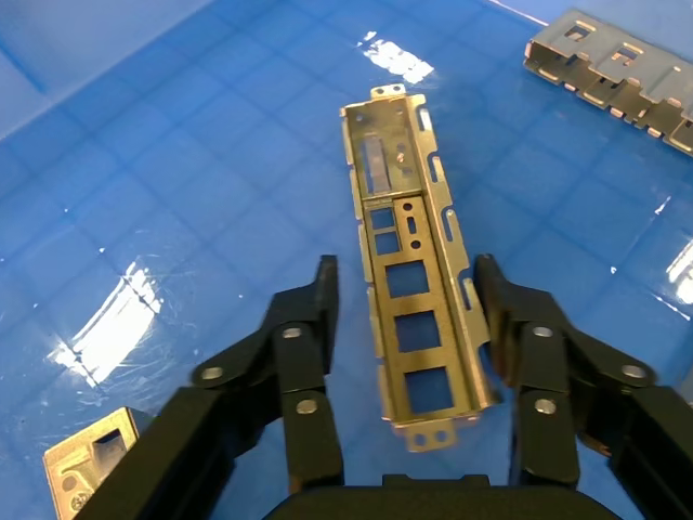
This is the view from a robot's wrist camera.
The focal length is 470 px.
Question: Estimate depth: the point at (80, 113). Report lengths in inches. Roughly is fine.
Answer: 9 inches

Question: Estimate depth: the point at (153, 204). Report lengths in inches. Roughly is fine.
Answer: 8 inches

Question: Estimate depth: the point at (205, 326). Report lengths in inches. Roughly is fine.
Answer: 7 inches

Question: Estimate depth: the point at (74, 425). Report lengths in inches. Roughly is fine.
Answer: 6 inches

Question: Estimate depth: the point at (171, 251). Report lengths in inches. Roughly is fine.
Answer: 8 inches

